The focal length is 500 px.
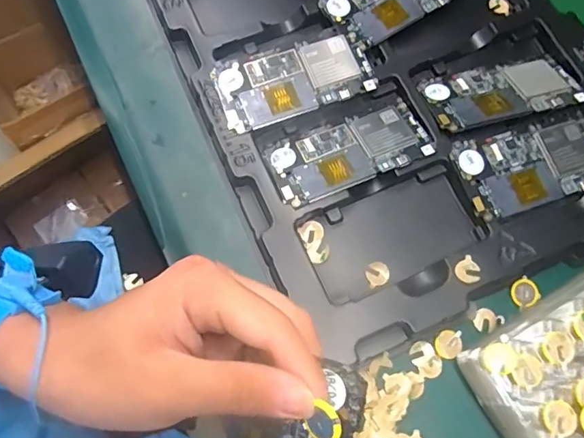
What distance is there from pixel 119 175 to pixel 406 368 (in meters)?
0.74

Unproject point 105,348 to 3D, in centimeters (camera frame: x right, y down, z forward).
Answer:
(-8.3, 5.7, 22.3)

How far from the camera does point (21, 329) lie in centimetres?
25.2

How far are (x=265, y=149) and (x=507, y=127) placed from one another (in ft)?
0.64

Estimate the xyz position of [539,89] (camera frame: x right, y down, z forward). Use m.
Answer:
(0.207, -0.108, 0.409)

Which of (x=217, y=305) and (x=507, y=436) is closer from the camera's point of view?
(x=217, y=305)

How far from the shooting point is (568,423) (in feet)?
0.95

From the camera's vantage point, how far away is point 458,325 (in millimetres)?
363

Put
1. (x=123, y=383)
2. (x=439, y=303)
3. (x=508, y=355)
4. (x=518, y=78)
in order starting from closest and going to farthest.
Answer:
(x=123, y=383), (x=508, y=355), (x=439, y=303), (x=518, y=78)

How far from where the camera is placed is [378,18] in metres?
0.43

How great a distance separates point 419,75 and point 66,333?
32.9 cm

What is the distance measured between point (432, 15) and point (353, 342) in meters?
0.29

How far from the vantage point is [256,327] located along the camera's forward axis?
22.8 centimetres

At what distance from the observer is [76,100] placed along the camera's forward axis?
87.2cm

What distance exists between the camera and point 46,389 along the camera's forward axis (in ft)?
0.74

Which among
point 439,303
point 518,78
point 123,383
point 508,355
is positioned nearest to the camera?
point 123,383

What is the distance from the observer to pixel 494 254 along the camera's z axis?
1.189 ft

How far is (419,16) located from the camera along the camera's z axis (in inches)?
16.82

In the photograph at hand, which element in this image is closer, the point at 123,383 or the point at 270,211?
the point at 123,383

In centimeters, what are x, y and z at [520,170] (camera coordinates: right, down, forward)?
(17.8, -3.8, 38.4)

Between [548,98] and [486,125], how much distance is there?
0.06 metres

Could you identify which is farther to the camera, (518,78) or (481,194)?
(518,78)

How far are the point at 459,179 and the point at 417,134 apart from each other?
4.8cm
